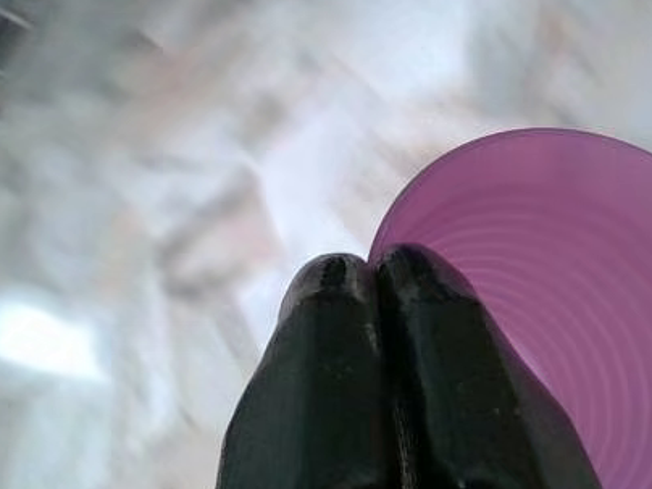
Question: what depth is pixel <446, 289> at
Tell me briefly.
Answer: The estimated depth of pixel <446, 289> from the camera is 3.0 inches.

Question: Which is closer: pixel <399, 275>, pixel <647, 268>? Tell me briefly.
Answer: Measured from the camera, the closer of pixel <399, 275> and pixel <647, 268> is pixel <399, 275>.

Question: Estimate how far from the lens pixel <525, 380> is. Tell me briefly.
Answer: Looking through the camera, pixel <525, 380> is about 2.6 inches away.

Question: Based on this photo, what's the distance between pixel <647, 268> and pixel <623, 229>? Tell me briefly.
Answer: A straight line from pixel <647, 268> to pixel <623, 229> would be 0.4 inches long.

